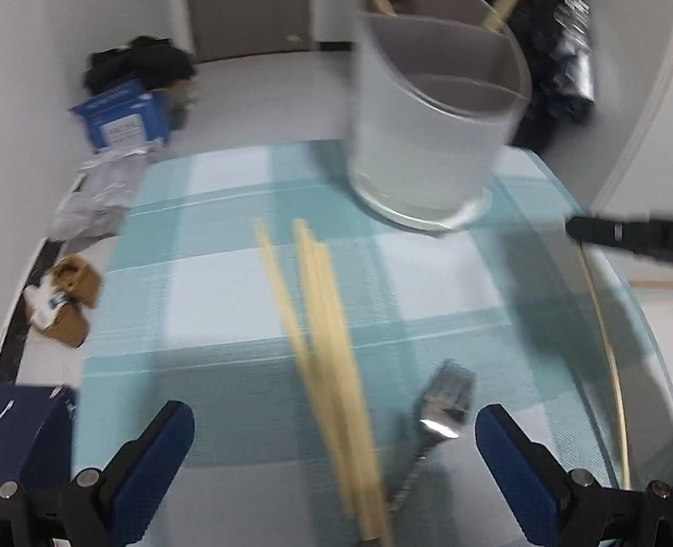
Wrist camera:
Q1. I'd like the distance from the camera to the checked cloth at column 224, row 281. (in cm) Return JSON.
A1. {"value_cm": 20.7}

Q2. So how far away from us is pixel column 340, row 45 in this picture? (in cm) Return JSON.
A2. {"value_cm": 201.1}

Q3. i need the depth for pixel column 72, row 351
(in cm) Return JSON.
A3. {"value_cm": 58.9}

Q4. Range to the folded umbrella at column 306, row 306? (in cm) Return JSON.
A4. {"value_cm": null}

